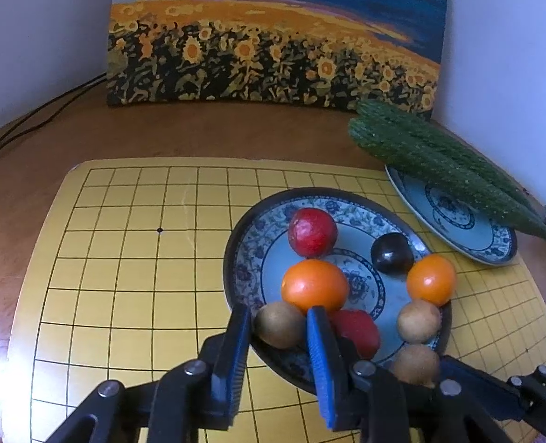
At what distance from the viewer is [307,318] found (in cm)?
11.6

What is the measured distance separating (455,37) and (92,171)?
0.595 meters

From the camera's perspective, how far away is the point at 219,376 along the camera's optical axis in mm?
72

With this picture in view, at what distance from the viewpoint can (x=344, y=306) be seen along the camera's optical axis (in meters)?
0.158

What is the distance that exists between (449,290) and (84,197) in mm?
258

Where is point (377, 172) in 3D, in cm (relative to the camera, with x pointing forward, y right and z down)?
(27.4, 10.6, -5.1)

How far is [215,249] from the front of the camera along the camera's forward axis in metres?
0.173

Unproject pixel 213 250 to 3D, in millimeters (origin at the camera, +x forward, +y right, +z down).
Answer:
(172, -37, 18)

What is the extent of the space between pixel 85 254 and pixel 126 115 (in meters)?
0.192

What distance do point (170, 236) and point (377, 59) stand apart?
369 mm

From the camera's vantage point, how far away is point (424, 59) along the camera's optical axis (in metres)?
0.360

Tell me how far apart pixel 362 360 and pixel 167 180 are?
0.609ft

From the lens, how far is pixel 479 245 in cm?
22.4

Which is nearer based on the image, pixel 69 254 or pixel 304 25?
pixel 69 254

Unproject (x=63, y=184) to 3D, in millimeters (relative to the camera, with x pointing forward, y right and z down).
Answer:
(185, -169, -33)

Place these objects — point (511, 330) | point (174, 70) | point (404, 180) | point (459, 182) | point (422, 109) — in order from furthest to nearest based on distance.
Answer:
point (422, 109)
point (174, 70)
point (404, 180)
point (459, 182)
point (511, 330)

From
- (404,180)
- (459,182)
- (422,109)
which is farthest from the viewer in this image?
(422,109)

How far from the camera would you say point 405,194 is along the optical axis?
245 mm

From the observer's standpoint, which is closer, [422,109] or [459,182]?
[459,182]

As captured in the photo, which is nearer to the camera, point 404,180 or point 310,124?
point 404,180

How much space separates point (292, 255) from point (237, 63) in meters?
0.255

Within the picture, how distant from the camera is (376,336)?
11.9 cm

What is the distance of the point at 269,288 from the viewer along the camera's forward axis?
0.510ft
